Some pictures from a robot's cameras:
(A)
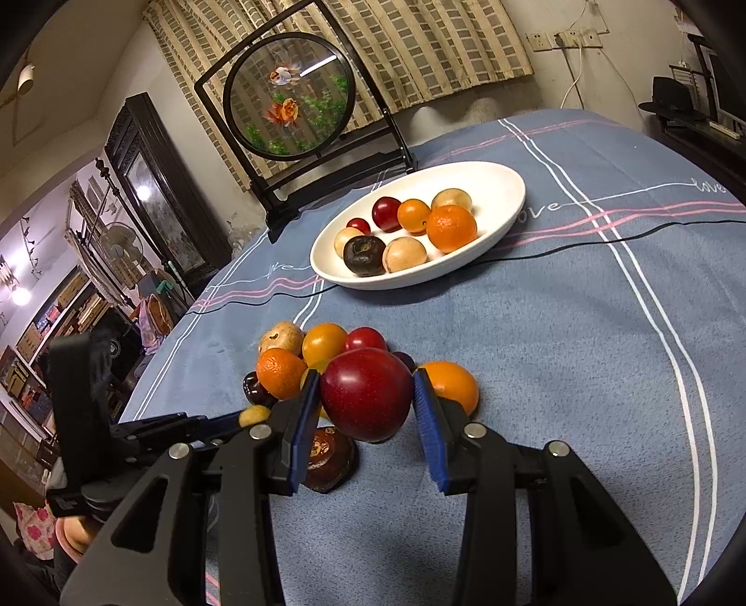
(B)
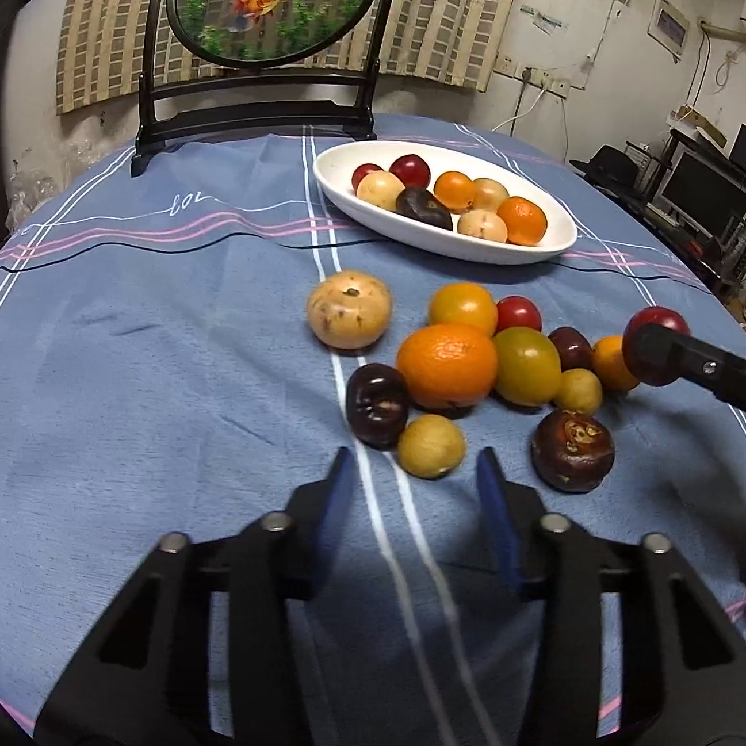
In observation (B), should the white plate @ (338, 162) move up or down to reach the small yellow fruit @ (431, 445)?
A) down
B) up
A
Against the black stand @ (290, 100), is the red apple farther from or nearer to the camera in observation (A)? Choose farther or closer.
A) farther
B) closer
B
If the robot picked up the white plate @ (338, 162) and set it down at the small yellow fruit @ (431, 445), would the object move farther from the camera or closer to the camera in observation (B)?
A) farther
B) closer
B
